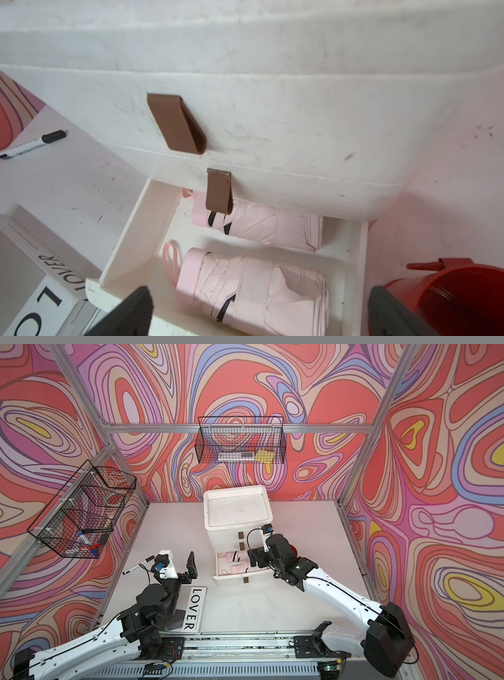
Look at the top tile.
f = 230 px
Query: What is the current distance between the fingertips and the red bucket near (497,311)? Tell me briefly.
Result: Measured from the fingertips, the red bucket near (497,311) is 19.9 cm away.
